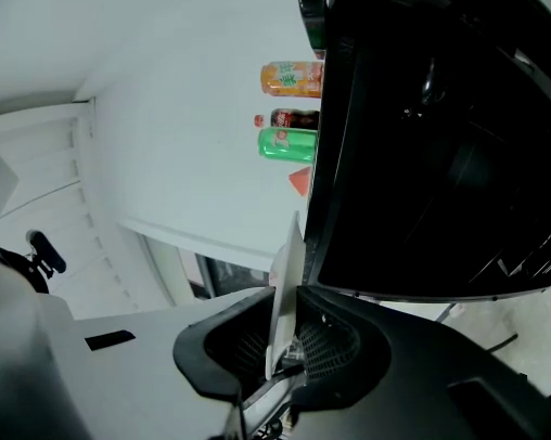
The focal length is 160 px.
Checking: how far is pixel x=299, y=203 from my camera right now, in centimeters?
around 60.1 centimeters
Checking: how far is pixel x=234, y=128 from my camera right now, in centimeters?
around 53.8 centimeters
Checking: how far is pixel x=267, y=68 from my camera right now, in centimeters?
around 21.5 centimeters
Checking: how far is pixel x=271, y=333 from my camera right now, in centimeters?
around 9.8 centimeters
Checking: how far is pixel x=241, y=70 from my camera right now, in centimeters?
around 42.5 centimeters
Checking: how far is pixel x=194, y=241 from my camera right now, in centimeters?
around 84.6 centimeters
